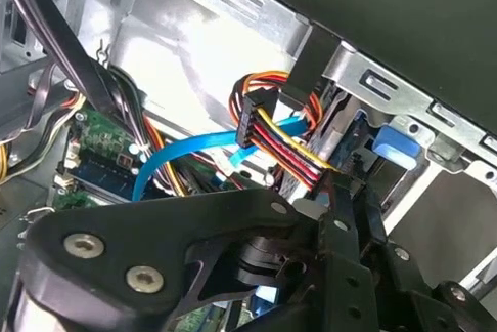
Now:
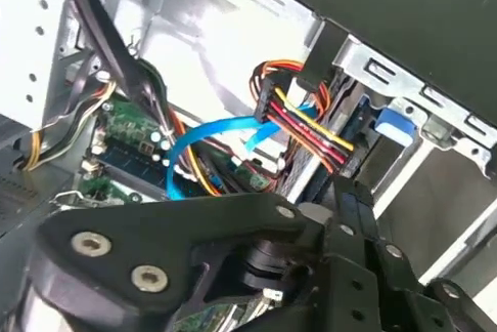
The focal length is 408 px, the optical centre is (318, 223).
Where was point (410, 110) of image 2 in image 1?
[414, 128]
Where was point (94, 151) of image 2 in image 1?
[67, 165]
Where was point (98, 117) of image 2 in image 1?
[71, 128]
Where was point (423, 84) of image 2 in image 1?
[431, 100]
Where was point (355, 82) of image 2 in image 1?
[349, 95]
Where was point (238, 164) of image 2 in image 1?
[223, 180]
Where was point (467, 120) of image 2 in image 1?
[483, 141]
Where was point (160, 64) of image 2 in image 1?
[138, 69]
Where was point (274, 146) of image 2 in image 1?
[264, 157]
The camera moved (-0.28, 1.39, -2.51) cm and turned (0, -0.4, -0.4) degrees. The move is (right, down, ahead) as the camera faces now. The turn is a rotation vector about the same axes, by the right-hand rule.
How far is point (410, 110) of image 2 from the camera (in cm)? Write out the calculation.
In image 1: (414, 128)
Lens distortion: small
Without the rotation = (414, 128) rotated by (0, 0.4, 0.4) degrees = (418, 129)
Disparity in y = 129 - 110 = 19 px
Pixels from centre = 129 - 223 = -94 px
Depth = (focal length * move down - pixels from centre * move ahead) / disparity = (408 * 1.39 - (-94) * (-2.51)) / 19 = (567.12 - 235.94) / 19 = 331.18 / 19 = 17.4 cm
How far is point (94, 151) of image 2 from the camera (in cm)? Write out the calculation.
In image 1: (67, 165)
Lens distortion: small
Without the rotation = (67, 165) rotated by (0, 0.4, 0.4) degrees = (71, 164)
Disparity in x = 71 - 94 = -23 px
Pixels from centre = 71 - 318 = -247 px
Depth = (focal length * move right - pixels from centre * move ahead) / disparity = (408 * (-0.28) - (-247) * (-2.51)) / (-23) = (-114.24 - 619.97) / (-23) = -734.21 / (-23) = 31.9 cm
